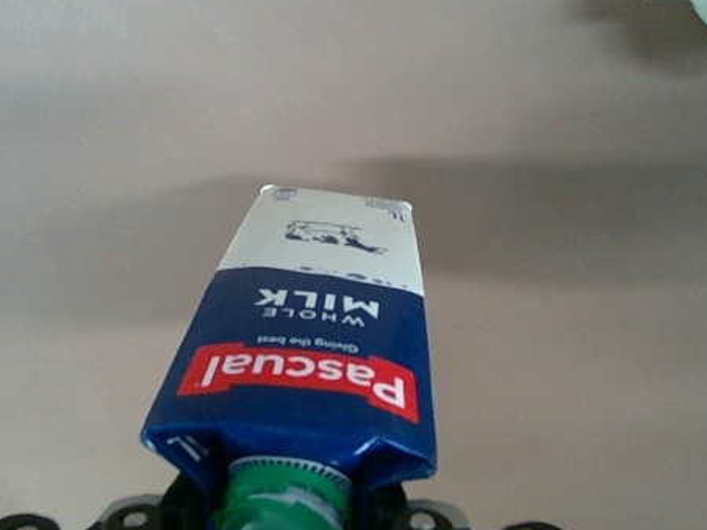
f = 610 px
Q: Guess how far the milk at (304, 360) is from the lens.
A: 15.0 centimetres
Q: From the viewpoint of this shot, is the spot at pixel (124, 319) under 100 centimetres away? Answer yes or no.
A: yes
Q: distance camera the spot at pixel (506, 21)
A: 33.9 centimetres
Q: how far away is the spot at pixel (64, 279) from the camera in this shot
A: 42.0 centimetres
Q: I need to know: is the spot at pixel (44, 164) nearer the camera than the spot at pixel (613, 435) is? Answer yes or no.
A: yes
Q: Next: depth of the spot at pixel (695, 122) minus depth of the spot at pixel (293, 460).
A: 22.7 centimetres
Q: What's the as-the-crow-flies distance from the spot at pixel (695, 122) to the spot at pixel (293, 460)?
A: 33.6 centimetres
